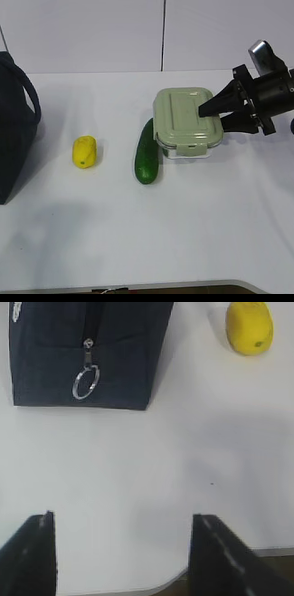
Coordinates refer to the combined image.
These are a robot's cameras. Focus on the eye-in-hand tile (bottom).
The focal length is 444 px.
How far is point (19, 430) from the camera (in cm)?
40.9
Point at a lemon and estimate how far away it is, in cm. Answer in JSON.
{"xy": [249, 324], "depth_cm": 46.9}
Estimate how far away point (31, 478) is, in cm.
38.2
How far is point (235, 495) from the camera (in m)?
0.392
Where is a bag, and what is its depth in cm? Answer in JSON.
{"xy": [92, 309], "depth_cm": 32.0}
